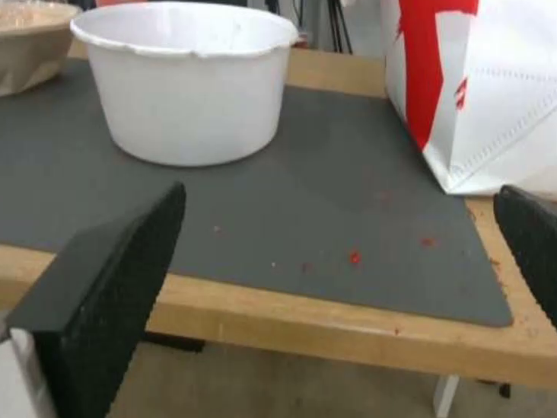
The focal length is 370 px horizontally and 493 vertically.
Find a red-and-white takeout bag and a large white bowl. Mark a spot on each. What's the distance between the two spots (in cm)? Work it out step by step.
Red-and-white takeout bag: pixel (536, 52), depth ≈ 32.4 cm
Large white bowl: pixel (185, 81), depth ≈ 32.2 cm
Gap in the image plane ≈ 31.0 cm
Depth gap = 32.4 − 32.2 = 0.2 cm
Total distance = √(gap in the image plane² + depth gap²) = √(31.0² + 0.2²) = 31.0 cm
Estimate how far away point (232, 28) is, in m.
0.507
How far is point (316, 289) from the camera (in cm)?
25.1
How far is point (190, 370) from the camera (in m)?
1.165
